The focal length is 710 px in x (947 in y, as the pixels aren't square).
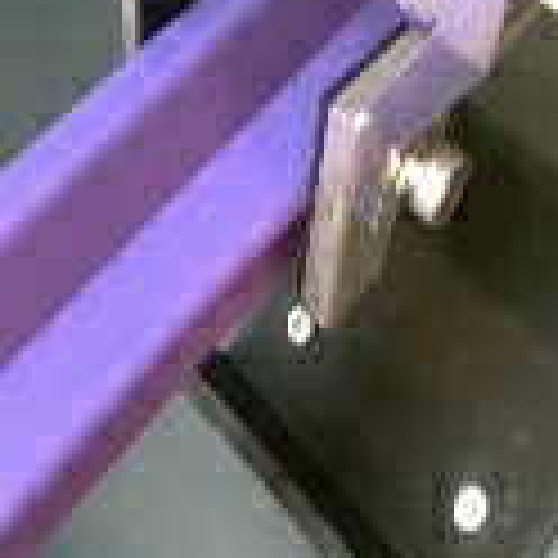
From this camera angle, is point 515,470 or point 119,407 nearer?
point 119,407

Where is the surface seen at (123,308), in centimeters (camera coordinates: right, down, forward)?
(-2.8, 0.4, 12.5)

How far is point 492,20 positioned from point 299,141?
43 mm

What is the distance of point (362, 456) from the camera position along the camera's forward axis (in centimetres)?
25.1

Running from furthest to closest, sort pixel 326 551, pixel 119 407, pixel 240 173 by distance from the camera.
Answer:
pixel 326 551 → pixel 240 173 → pixel 119 407

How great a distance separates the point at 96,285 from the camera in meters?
0.128

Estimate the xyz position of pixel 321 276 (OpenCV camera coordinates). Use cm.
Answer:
(0.8, 0.0, 13.6)

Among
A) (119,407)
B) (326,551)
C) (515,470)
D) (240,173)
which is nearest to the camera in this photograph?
(119,407)

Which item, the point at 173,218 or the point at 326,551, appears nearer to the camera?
the point at 173,218

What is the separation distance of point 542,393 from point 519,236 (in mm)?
39

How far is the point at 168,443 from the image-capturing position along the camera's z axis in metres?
0.286

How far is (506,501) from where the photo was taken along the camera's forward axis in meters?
0.232

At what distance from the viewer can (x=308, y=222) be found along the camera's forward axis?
0.143 metres

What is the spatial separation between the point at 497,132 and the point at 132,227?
0.153m

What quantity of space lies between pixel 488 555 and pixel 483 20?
156 millimetres

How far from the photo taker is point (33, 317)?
0.397ft

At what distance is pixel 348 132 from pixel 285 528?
0.171 metres

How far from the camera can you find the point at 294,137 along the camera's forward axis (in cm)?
14.6

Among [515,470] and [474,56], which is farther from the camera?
[515,470]

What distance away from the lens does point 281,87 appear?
6.02 inches

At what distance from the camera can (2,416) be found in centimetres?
11.4

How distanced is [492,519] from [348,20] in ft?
0.441

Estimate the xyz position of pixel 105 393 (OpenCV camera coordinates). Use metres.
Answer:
(-0.029, 0.015, 0.117)
